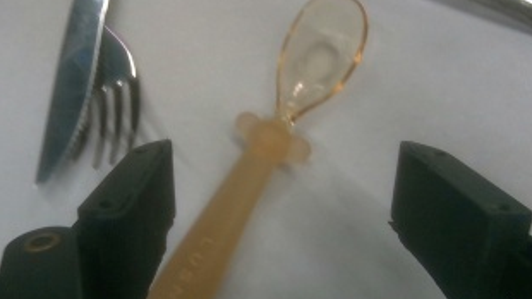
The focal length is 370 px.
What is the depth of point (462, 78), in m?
0.135
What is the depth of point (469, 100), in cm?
13.2
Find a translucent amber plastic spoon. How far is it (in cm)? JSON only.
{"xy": [290, 117], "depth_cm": 13.1}
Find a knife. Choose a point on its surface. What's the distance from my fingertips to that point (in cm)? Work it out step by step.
Where the fingertips would meet: at (279, 161), depth ≈ 11.2 cm
Knife: at (78, 54), depth ≈ 14.2 cm
Ahead = object depth - fingertip depth = 14.2 - 11.2 = 3.0 cm
Right of the fingertips ≈ -7.4 cm
Down from the fingertips ≈ -3.9 cm
Distance = √(ahead² + right² + down²) = √(3.0² + (-7.4)² + (-3.9)²) = 8.9 cm
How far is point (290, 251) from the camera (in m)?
0.123
